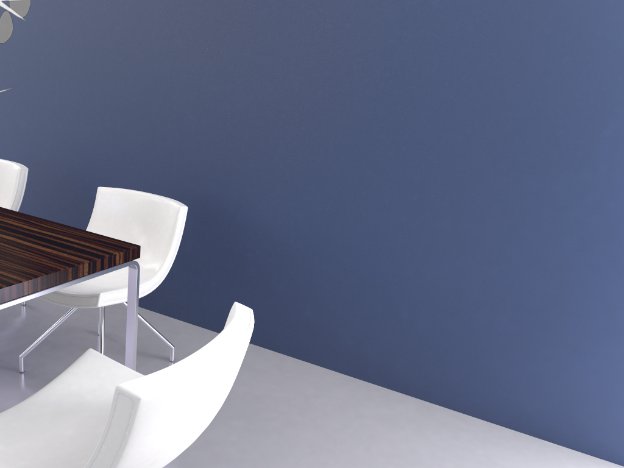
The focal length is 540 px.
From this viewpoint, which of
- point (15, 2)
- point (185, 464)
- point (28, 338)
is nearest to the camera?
point (185, 464)

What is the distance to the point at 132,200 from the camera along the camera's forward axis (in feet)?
8.62

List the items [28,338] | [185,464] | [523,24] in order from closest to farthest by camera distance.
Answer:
[185,464], [523,24], [28,338]

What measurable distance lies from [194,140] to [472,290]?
5.26 ft

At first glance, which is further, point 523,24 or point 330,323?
point 330,323

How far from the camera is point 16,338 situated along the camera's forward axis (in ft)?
8.94

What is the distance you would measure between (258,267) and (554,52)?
1696 millimetres

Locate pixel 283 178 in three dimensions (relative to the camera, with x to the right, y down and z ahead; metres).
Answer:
(-0.14, -0.28, 2.71)

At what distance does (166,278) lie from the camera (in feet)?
10.3

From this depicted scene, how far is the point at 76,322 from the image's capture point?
2.97m

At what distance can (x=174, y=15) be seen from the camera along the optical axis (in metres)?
2.78

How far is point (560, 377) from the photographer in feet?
7.69

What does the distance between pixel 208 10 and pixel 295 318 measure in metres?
1.62

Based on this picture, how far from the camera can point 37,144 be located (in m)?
3.35

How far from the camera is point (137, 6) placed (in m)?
2.86

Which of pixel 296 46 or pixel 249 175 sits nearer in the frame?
pixel 296 46

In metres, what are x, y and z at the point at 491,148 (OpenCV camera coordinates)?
(0.76, -0.36, 2.28)

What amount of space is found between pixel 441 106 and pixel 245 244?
122 cm

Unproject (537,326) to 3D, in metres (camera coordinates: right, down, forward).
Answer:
(0.98, 0.40, 2.34)

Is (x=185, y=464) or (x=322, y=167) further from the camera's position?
(x=322, y=167)

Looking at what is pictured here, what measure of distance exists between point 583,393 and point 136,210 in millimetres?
2188

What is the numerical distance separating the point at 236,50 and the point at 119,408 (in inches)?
81.2

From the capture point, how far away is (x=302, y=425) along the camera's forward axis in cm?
231
